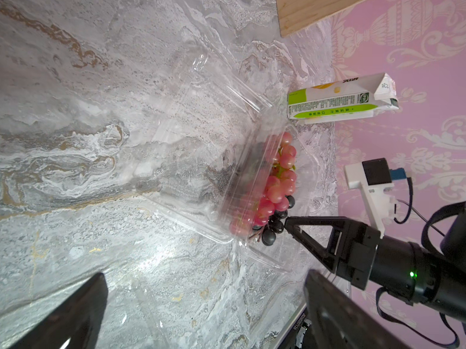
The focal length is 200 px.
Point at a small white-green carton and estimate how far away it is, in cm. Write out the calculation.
Location: (357, 97)
Opposite edges: (338, 81), (344, 119)
Size in the image = sqrt((344 - 338)^2 + (119 - 81)^2) = 38 px
True size ≈ 5.4 cm
Distance = focal length * true size / size in the image = 200 * 5.4 / 38 = 28.4 cm
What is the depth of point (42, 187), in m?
0.15
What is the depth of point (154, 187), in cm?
21.2
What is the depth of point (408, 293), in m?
0.21
